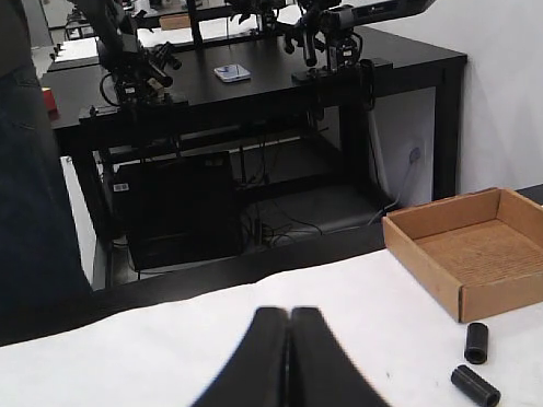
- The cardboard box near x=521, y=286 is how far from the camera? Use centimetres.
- around 47.9 centimetres
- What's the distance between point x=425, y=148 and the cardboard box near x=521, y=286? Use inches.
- around 50.5 inches
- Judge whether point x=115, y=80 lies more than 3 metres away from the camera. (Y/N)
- N
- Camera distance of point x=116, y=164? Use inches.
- around 83.1 inches
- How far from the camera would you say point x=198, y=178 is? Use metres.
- around 1.890 metres
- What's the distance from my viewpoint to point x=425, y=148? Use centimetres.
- around 170.9 centimetres
